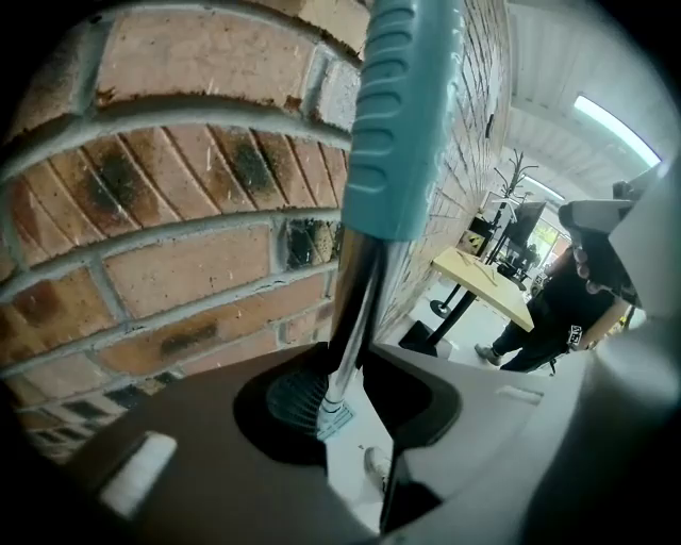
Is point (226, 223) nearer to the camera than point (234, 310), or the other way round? Point (226, 223).
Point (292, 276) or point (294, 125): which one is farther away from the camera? Point (292, 276).
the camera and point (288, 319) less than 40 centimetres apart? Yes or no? Yes.
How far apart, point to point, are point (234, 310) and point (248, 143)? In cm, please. 12.5 centimetres.
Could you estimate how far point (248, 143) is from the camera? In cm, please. 6.8 centimetres.
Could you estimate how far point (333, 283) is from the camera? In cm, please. 21.0 centimetres.
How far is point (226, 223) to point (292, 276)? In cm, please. 7.8 centimetres.
